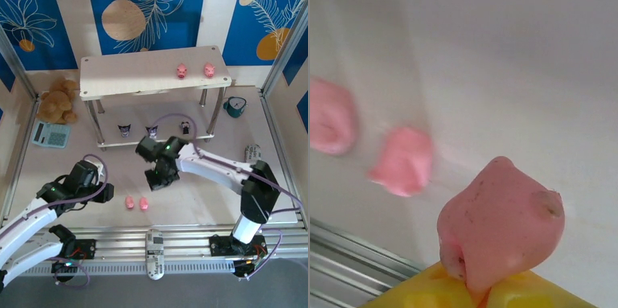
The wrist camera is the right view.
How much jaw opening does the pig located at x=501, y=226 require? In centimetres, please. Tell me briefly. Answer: The pig located at x=501, y=226 is roughly 3.1 cm across.
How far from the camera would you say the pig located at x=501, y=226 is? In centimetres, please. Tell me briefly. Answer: From where the picture was taken, the pig located at x=501, y=226 is about 7.4 cm away.
